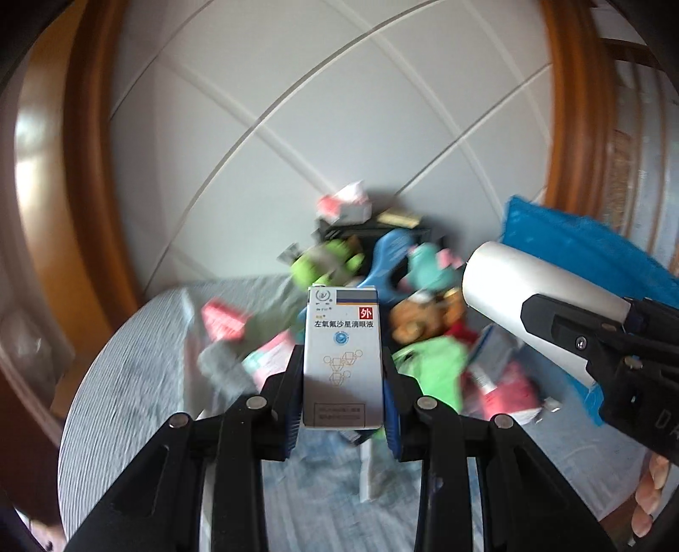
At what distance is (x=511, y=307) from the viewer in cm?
11.2

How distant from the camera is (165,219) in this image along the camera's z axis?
61.5 cm

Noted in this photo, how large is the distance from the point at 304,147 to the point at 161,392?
65.5cm

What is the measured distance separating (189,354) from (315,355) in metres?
0.482

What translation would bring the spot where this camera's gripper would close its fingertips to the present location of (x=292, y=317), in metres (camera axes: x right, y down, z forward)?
(-0.108, 0.036, 0.464)

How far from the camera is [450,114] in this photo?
0.611 metres

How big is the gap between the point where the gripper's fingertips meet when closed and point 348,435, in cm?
26.7

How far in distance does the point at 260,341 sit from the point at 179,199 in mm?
471

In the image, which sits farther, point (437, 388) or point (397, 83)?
point (397, 83)

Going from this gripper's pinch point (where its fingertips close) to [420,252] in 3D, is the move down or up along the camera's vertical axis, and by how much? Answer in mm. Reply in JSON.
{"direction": "up", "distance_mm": 107}

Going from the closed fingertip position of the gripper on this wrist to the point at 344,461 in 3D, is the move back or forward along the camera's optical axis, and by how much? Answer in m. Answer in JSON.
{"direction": "forward", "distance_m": 0.180}

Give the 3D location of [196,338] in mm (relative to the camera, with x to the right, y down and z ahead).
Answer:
(-315, 114, 508)

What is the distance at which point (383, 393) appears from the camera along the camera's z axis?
0.298 ft

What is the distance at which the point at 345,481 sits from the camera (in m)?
0.284

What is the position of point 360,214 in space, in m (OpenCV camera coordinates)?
(0.051, -0.176, 0.612)

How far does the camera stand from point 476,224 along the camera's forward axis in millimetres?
819

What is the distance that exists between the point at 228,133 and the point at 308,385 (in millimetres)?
684

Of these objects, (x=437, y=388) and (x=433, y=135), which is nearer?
(x=437, y=388)

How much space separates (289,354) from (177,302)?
1.503ft

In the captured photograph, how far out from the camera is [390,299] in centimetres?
51.7

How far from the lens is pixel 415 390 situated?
3.34 inches

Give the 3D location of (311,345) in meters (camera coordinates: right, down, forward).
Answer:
(-0.011, 0.023, 0.100)

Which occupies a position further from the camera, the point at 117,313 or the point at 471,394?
the point at 117,313

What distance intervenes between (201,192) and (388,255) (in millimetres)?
536

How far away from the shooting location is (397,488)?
0.271 m

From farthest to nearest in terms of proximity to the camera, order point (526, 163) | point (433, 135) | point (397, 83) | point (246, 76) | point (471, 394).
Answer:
point (526, 163) > point (433, 135) > point (397, 83) > point (246, 76) > point (471, 394)

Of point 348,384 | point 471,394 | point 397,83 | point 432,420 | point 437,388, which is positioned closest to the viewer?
point 432,420
